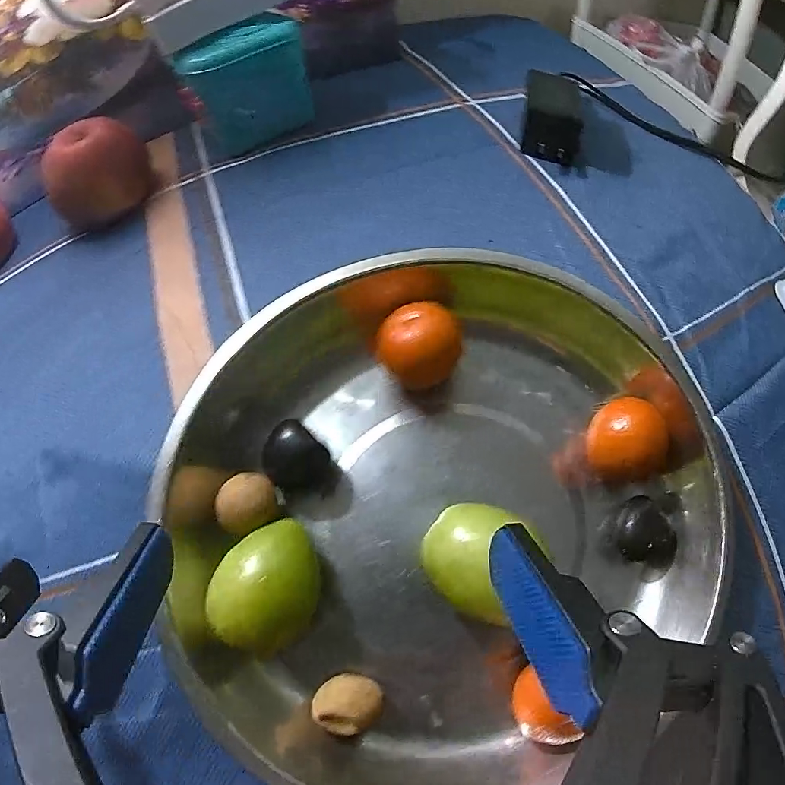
> Reading the picture upward from its lower edge, which comes last, the orange near <420, 337> or the black charger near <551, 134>?
the black charger
> In image coordinates where x increases rightward, what sign, negative or positive, does the horizontal displacement from the black charger to the orange near <420, 337> have?
negative
> If the teal box near <247, 76> and the orange near <420, 337> were each laid flat in a case, which would need the longer case, the teal box near <247, 76> or the orange near <420, 337>?
the teal box
> In a horizontally flipped copy of this photo, which side would the black charger be on compared with the orange near <420, 337>, left or right?
left
> If a list named the orange near <420, 337> as the compact one and the teal box near <247, 76> as the bulky one, would the list contain an error?
no
> To grab the teal box near <247, 76>, should the gripper move toward the right or left side of the image?
left
